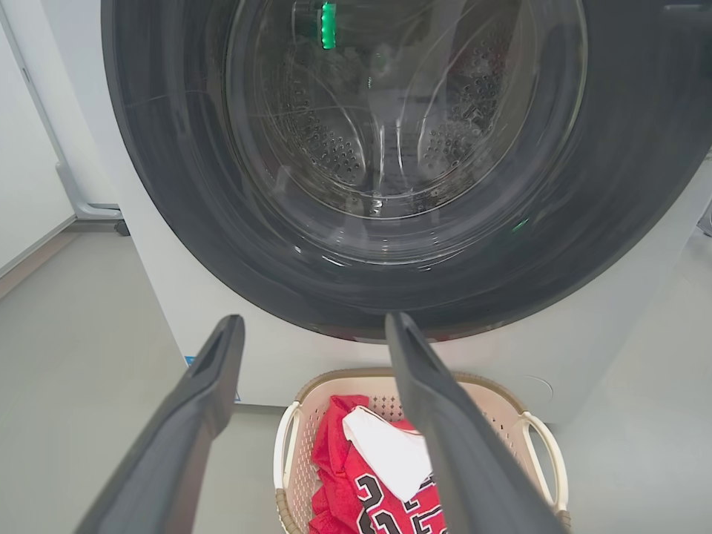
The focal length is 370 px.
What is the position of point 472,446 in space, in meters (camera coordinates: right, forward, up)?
(0.020, 0.066, -0.031)

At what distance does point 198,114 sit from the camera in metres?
0.310

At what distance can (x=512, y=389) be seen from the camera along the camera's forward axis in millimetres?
513

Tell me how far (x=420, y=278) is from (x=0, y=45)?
1.004 m

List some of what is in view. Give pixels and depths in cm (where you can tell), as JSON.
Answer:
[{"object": "basket", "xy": [528, 420], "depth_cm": 43.2}, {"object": "door", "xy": [635, 186], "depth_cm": 30.4}, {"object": "machine", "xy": [626, 267]}]

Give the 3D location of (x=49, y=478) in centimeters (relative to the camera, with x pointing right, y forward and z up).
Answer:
(-45.8, 48.0, -32.0)

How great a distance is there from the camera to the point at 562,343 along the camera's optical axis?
0.457 meters

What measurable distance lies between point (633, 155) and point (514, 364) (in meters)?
0.281

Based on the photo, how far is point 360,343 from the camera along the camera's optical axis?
0.474m

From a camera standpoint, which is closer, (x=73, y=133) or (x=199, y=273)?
(x=199, y=273)

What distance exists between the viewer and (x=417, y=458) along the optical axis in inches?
17.06

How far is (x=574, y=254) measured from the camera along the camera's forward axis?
1.114 ft

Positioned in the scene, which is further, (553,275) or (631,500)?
(631,500)

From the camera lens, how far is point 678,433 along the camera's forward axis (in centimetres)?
59.0

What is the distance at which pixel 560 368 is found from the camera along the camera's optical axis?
483 millimetres

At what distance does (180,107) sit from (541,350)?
0.475 meters

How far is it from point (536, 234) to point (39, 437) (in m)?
0.775

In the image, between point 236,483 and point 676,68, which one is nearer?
point 676,68
